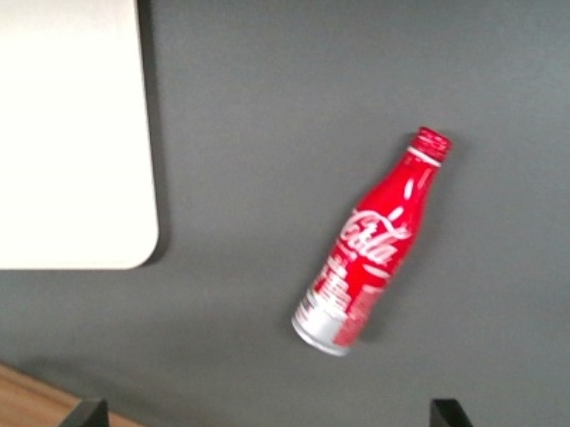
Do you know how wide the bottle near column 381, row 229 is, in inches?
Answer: 1.9 in
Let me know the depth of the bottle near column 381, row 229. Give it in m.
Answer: 0.396 m
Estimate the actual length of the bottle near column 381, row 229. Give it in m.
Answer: 0.188 m
